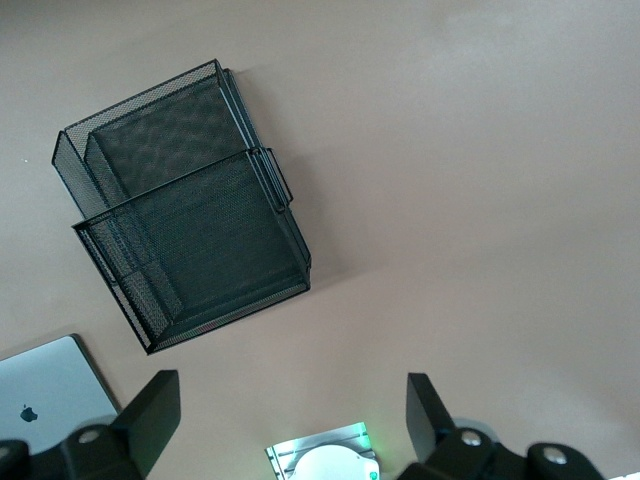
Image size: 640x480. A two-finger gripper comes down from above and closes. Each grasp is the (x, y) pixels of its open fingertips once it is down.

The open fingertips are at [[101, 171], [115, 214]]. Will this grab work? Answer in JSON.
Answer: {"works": false, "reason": "off_balance"}

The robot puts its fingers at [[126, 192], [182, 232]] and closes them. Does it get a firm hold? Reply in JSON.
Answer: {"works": true}

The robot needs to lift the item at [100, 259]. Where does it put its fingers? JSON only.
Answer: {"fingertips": [[171, 171], [190, 202]]}

